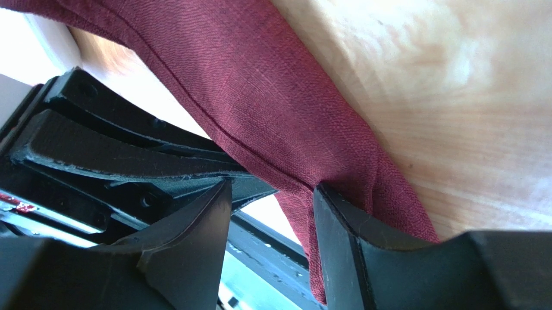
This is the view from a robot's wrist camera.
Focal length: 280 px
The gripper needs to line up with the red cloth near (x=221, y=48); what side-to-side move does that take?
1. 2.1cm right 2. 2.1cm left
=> 2
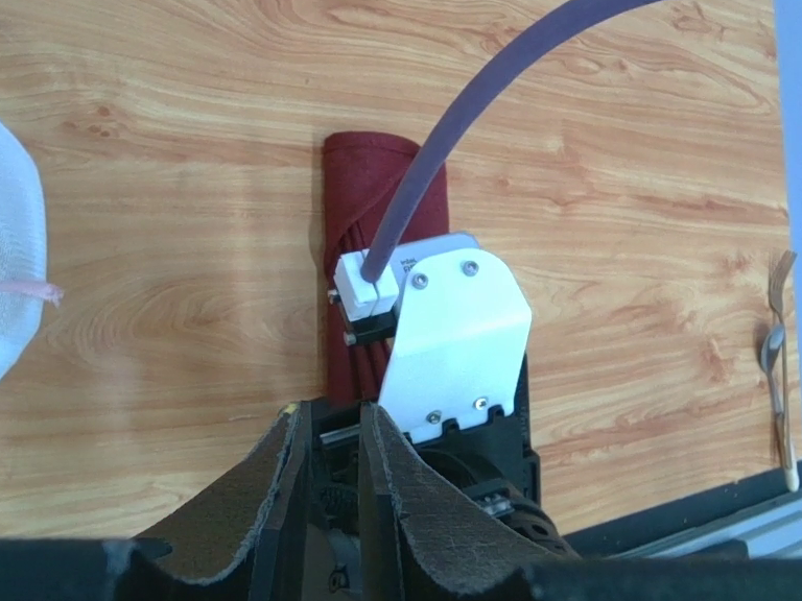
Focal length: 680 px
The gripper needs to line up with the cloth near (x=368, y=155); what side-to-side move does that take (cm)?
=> 1.6cm right
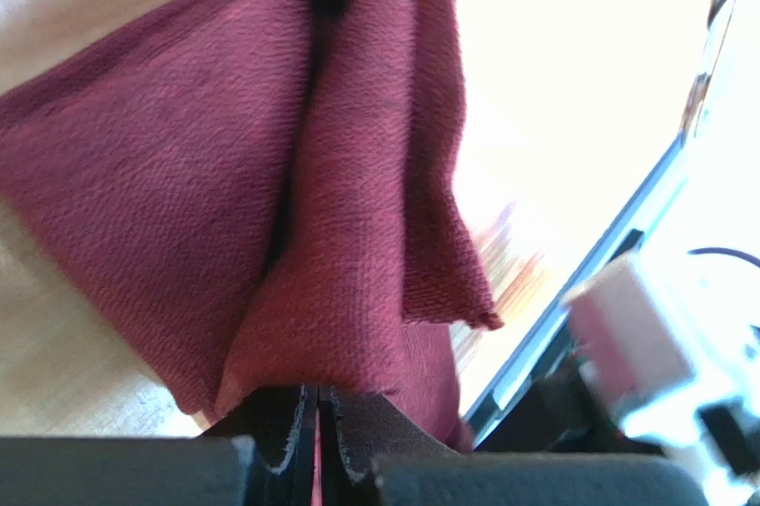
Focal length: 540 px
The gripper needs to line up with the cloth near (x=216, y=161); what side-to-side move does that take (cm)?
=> 2.0cm left
